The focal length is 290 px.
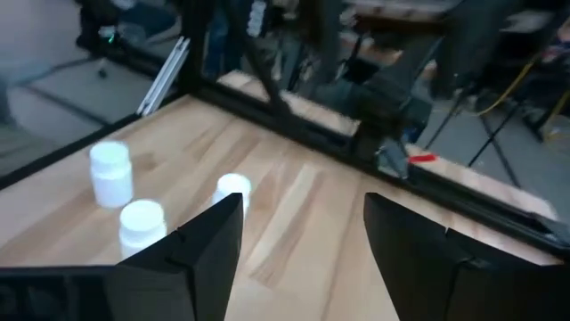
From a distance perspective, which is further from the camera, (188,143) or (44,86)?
(44,86)

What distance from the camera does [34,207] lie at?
0.314 meters

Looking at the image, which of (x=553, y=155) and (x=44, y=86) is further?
(x=553, y=155)

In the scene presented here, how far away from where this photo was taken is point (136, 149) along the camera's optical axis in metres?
0.427

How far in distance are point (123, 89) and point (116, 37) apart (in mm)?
1718

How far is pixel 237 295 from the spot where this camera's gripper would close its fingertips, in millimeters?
228

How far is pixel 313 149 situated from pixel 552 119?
15.416ft

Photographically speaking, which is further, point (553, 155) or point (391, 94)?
point (553, 155)

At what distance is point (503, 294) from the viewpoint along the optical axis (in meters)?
0.047

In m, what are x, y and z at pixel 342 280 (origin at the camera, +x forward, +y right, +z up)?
(0.339, 0.071, -0.141)

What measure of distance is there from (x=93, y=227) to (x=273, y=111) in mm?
347

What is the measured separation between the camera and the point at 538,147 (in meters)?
3.119

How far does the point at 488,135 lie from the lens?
3023mm

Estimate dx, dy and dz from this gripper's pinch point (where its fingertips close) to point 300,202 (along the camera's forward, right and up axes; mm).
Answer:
(314, 17, -44)

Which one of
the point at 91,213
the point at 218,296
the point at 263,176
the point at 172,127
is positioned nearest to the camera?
the point at 218,296

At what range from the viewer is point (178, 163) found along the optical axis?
42.5 centimetres

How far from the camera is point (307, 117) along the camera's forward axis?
2.029 ft

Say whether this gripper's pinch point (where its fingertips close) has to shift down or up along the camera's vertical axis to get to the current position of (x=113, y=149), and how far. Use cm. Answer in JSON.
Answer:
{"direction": "up", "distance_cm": 3.0}

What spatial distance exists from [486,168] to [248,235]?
107.94 inches

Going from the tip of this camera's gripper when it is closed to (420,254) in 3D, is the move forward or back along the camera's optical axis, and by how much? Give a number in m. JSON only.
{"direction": "back", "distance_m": 0.039}

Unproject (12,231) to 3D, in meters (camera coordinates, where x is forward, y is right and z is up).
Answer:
(0.289, -0.270, -0.072)

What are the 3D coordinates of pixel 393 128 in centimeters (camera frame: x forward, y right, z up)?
(47.4, 18.2, 5.1)

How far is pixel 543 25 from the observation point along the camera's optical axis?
0.185 metres

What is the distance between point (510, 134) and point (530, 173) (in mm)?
869

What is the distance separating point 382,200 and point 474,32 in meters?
0.129

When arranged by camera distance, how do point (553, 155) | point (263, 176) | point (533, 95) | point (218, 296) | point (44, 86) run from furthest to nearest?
1. point (533, 95)
2. point (553, 155)
3. point (44, 86)
4. point (263, 176)
5. point (218, 296)

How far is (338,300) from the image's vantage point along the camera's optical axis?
31.9cm
